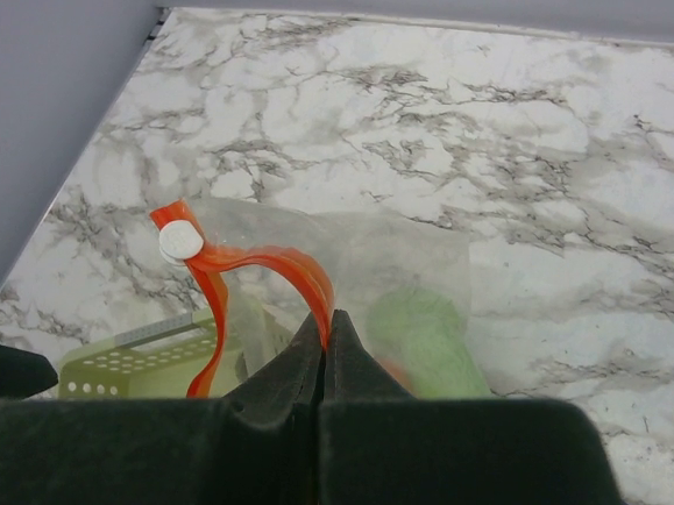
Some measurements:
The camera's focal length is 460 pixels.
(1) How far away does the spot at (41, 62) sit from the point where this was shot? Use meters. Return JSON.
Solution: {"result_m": 0.623}
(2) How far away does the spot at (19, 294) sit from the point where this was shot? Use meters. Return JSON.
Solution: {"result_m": 0.584}
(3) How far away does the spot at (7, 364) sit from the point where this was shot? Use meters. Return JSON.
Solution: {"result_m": 0.172}
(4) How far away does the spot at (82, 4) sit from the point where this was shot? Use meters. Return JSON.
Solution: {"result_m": 0.648}
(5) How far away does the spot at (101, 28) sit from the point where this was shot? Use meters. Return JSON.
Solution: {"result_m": 0.680}
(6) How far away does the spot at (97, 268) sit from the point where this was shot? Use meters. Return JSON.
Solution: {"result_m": 0.555}
